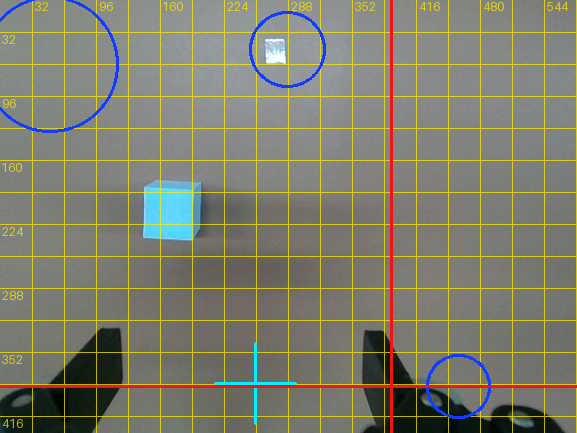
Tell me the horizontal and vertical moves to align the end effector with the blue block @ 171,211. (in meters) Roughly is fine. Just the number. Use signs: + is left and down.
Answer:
[0.10, 0.00]
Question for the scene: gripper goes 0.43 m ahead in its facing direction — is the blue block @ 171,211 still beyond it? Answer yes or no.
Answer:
no
